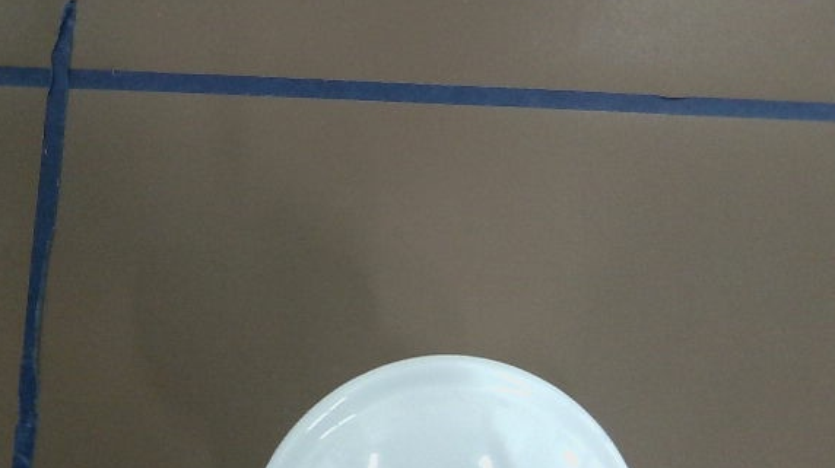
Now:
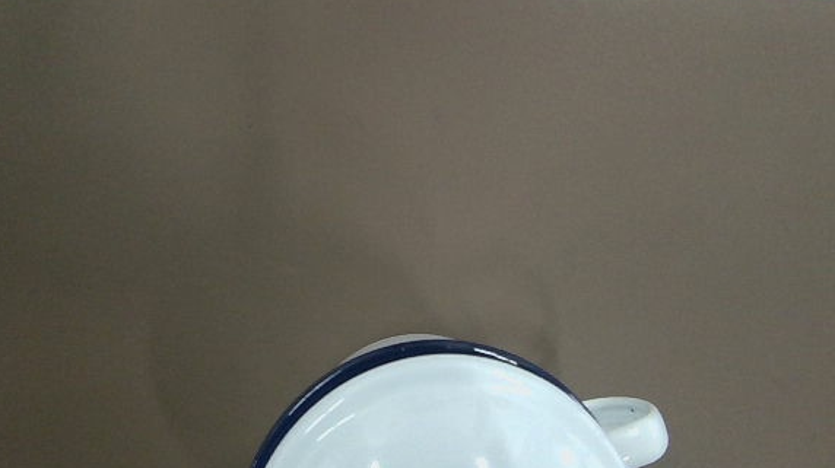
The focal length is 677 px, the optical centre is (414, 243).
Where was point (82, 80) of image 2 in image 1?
[152, 197]
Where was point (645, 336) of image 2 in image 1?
[657, 428]
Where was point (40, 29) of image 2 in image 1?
[115, 151]
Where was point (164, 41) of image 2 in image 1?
[225, 162]
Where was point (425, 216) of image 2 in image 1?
[456, 318]
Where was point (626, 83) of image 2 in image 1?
[636, 199]
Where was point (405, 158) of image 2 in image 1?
[438, 265]
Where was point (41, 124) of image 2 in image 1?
[114, 236]
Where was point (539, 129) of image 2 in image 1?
[558, 239]
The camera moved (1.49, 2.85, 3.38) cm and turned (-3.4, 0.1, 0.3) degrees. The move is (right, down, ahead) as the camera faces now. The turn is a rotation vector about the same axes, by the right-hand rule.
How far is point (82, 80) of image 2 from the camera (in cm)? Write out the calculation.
Same point in image 1: (152, 197)
Lens distortion: small
With the camera's turn undone = (152, 197) rotated by (3.4, -0.1, -0.3) degrees = (149, 158)
Parallax in y = 158 - 80 = 78 px
Pixels from centre = 158 - 243 = -85 px
Depth = (focal length × move down - pixels from centre × move ahead) / parallax = (677 × 2.85 - (-85) × 3.38) / 78 = (1929.45 - (-287.3)) / 78 = 2216.75 / 78 = 28.4 cm
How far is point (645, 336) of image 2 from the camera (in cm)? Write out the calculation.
Same point in image 1: (657, 428)
Lens distortion: small
With the camera's turn undone = (657, 428) rotated by (3.4, -0.1, -0.3) degrees = (653, 384)
Parallax in y = 384 - 336 = 48 px
Pixels from centre = 384 - 243 = 141 px
Depth = (focal length × move down - pixels from centre × move ahead) / parallax = (677 × 2.85 - 141 × 3.38) / 48 = (1929.45 - 476.58) / 48 = 1452.87 / 48 = 30.3 cm
